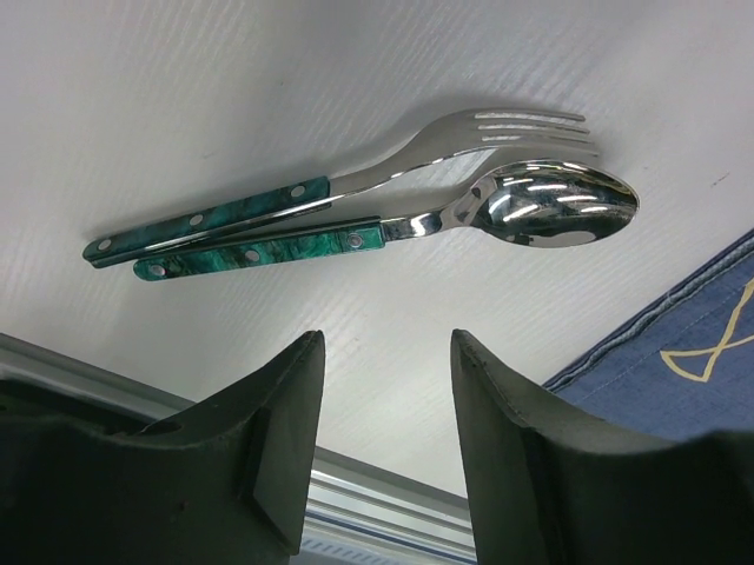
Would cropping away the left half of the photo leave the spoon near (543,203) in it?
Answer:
yes
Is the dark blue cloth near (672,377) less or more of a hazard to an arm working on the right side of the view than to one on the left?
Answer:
more
